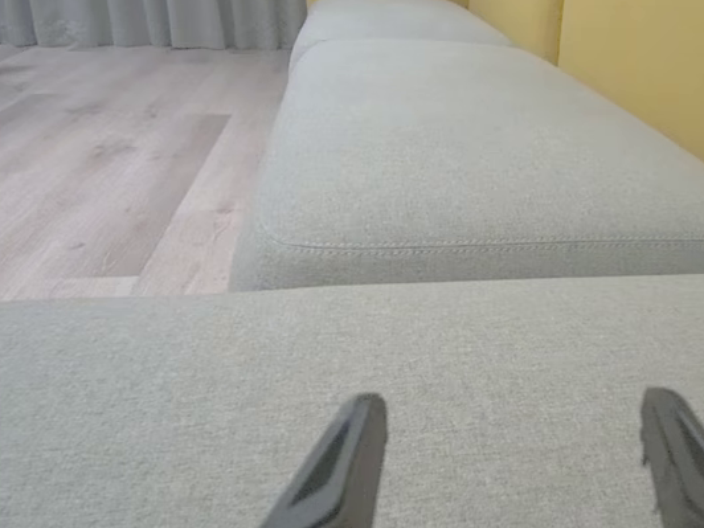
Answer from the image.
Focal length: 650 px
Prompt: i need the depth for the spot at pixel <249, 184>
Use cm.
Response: 180 cm, roughly.

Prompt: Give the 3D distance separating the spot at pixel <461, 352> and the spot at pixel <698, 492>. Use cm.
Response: Roughly 26 cm.

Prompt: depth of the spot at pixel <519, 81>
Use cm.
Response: It's 110 cm away.

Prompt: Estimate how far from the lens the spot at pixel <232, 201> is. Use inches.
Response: Looks like 66 in.

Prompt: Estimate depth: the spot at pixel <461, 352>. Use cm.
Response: I'd say 33 cm.

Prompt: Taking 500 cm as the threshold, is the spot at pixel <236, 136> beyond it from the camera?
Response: no

